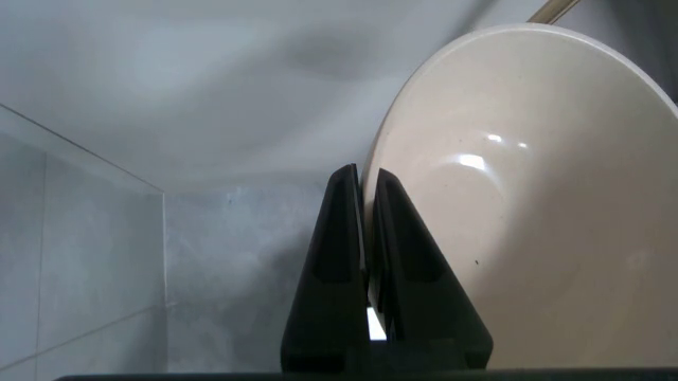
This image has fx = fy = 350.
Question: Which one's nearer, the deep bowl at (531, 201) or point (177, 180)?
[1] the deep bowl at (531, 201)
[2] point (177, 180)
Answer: 1

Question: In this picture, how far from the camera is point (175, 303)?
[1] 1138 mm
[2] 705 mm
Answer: 2

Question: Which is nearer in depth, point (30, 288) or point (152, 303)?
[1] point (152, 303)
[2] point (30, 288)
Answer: 2

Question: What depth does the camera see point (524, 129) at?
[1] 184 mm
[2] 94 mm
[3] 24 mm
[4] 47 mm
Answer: 1

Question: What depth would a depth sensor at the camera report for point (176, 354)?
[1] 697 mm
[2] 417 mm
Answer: 1

